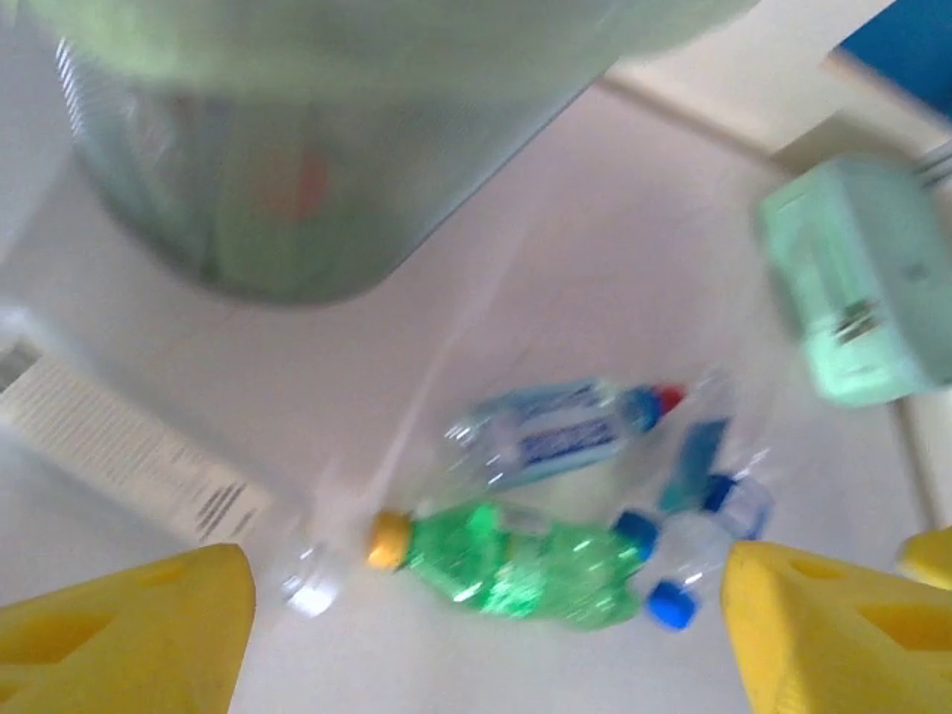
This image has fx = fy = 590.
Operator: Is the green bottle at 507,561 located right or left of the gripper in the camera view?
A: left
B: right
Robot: B
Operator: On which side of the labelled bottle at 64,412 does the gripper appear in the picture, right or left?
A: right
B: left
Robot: A
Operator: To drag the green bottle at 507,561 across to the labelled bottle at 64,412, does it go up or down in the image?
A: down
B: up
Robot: B
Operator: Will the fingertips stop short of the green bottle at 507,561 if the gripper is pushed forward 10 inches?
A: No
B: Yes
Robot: A
